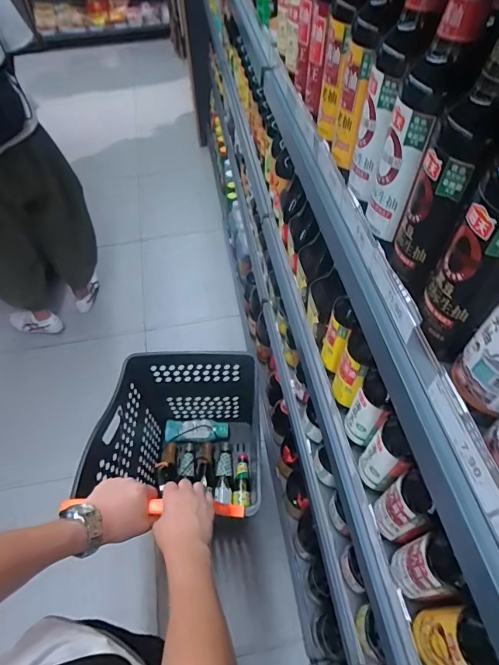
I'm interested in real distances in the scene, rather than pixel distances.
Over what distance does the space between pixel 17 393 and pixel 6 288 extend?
0.47 meters

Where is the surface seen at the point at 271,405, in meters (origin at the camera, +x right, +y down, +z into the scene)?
(0.074, 0.243, 1.342)

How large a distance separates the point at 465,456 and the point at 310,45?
1.732 feet

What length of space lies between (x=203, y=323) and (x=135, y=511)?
1.39 m

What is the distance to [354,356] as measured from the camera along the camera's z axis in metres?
0.58

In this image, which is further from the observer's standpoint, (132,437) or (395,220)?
(132,437)

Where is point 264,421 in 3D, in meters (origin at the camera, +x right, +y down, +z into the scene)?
(0.048, 0.286, 1.309)

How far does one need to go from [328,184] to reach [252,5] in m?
0.64

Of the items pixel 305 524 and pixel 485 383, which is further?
pixel 305 524

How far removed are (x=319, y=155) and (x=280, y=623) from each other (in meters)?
1.31

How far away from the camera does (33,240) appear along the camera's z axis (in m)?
1.56

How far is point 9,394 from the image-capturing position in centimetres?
175.7

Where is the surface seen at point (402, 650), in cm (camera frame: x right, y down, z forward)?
(18.6, 38.7, 49.4)

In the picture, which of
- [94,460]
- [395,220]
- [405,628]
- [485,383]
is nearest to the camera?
[485,383]

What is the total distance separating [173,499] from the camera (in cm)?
57.5

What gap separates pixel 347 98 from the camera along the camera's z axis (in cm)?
44.2

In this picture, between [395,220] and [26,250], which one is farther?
[26,250]

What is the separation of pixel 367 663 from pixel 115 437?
28.09 inches

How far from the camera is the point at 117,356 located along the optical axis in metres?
1.81

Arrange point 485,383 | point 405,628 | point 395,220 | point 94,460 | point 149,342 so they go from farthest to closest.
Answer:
point 149,342 > point 94,460 > point 405,628 > point 395,220 > point 485,383

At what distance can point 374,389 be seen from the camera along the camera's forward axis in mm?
529

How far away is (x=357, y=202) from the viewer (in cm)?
44.2

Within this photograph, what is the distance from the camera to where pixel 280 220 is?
902 millimetres
